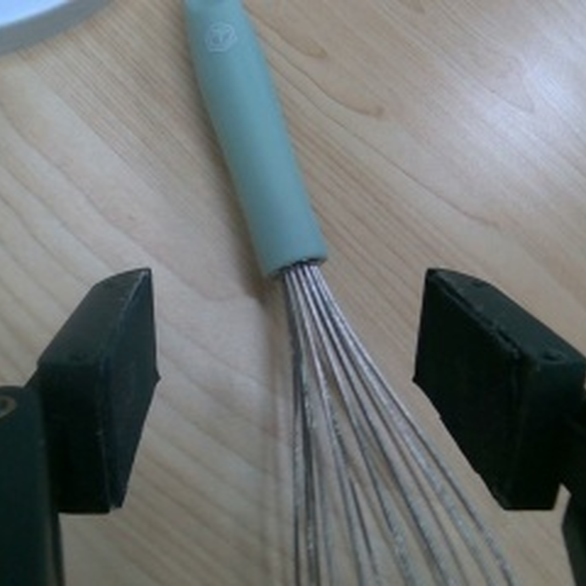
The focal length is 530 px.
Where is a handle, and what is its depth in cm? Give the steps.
Position in the image: (255, 147)
Edges: (218, 142), (285, 119)
Span in the image = √((285 - 218)² + (142 - 119)²) = 71 px
Physical span ≈ 2.4 cm
Distance = focal length × physical span / span in the image = 530 × 2.4 / 71 = 17.9 cm
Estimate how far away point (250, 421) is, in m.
0.172
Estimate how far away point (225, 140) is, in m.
0.180
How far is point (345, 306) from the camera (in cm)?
19.0
